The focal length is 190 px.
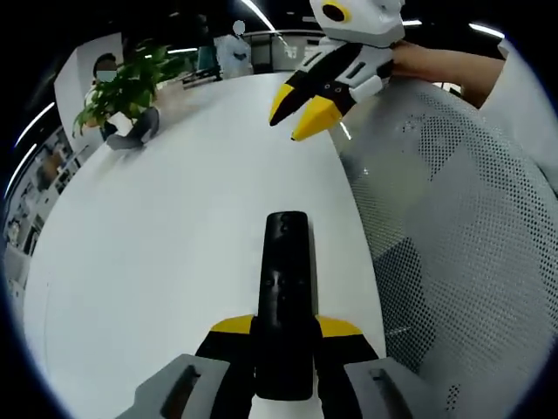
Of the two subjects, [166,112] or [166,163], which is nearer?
[166,163]

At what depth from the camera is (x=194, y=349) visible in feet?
0.34

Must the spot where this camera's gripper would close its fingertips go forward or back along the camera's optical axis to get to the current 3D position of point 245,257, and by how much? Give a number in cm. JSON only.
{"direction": "forward", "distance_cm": 2.9}

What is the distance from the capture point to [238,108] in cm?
41.1

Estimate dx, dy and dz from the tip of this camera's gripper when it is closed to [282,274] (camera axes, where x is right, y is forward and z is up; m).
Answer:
(-0.001, -0.009, 0.018)

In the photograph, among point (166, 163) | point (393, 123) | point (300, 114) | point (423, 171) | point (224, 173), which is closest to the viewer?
point (423, 171)

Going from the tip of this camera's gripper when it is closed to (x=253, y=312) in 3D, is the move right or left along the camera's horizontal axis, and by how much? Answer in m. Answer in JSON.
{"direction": "left", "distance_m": 0.024}

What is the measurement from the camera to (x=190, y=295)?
0.431 ft

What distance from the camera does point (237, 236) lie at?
16.7 centimetres

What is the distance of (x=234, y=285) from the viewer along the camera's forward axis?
0.456 feet

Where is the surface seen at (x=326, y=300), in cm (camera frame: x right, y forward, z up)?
(2.8, 13.0, -5.8)

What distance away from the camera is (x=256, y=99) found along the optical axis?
45.8 centimetres

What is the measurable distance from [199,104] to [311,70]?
601 mm

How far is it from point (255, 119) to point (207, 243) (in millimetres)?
305

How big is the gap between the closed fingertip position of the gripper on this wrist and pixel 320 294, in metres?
0.03

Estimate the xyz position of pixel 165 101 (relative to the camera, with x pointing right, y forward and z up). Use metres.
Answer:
(-0.342, 0.336, 0.338)

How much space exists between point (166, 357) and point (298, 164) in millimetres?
259

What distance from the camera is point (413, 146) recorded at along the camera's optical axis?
0.15 m

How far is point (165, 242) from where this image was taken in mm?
163

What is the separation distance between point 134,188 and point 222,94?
0.57 metres

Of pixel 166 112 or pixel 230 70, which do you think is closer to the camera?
pixel 166 112

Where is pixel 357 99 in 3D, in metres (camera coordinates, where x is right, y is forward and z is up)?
(0.056, 0.117, 0.102)

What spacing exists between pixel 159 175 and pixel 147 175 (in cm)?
3.7

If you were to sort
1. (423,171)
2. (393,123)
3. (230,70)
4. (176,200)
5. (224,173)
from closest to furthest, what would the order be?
1. (423,171)
2. (393,123)
3. (176,200)
4. (224,173)
5. (230,70)

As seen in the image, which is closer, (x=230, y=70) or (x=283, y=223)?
(x=283, y=223)

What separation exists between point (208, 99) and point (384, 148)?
69.1 cm

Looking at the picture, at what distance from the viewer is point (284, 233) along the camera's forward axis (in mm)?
134
